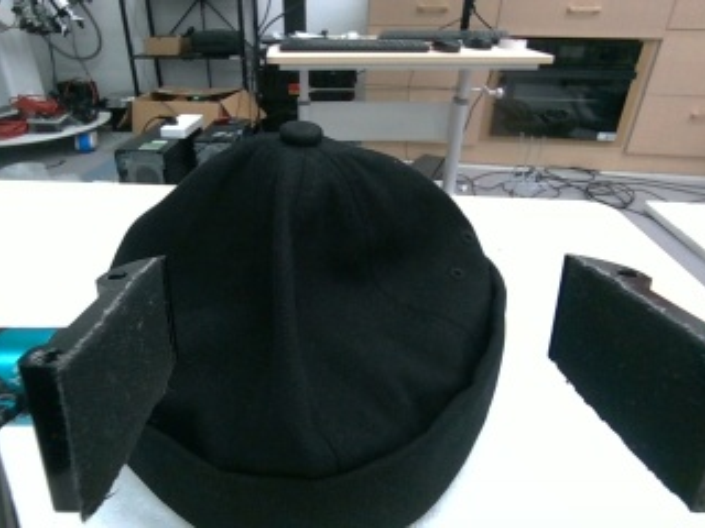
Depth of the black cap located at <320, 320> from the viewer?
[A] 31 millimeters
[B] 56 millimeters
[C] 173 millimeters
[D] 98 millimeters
[C]
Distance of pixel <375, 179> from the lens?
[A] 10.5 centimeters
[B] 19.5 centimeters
[B]
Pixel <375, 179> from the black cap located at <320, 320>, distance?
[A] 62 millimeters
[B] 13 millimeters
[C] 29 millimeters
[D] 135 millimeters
[A]
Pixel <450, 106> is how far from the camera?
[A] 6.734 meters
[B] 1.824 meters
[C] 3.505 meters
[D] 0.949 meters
[B]
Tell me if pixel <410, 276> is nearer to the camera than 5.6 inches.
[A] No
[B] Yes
[A]
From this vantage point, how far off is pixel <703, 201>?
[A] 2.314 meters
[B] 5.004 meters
[A]
